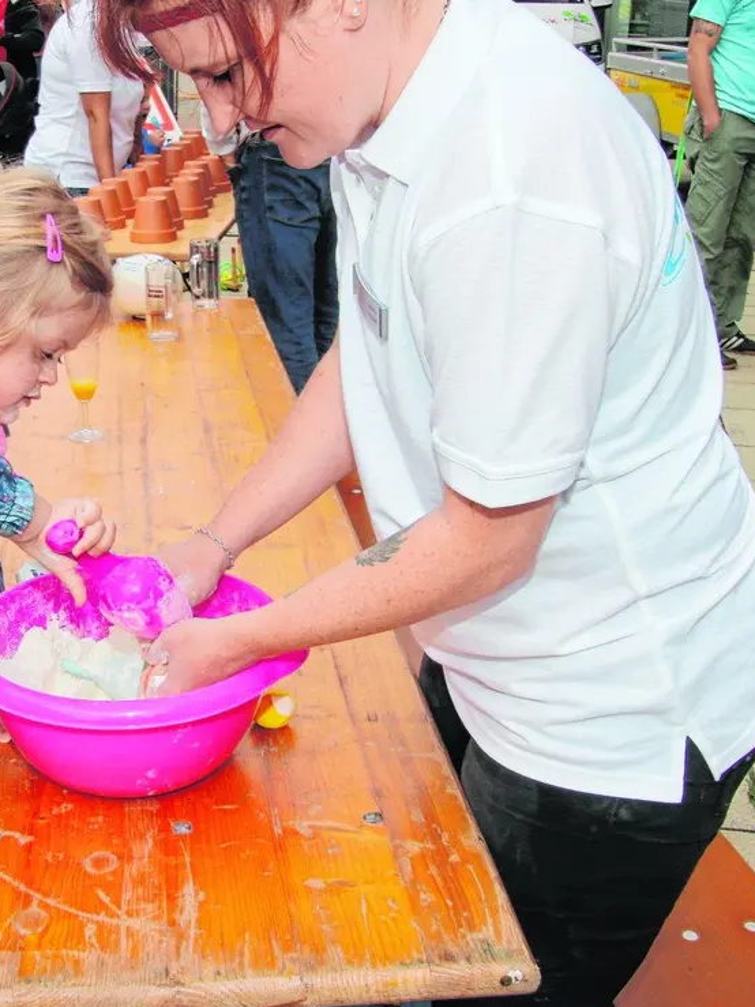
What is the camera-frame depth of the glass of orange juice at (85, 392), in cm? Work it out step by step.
Edges: (86, 341), (92, 444)
True size parallel to the image plane ≈ 23.3 cm
Size in the image = √((92 - 86)² + (444 - 341)²) = 103 px
Focal length ≈ 1270 px
Distance from the camera = focal length · true size / size in the image = 1270 · 23.3 / 103 = 287.3 cm
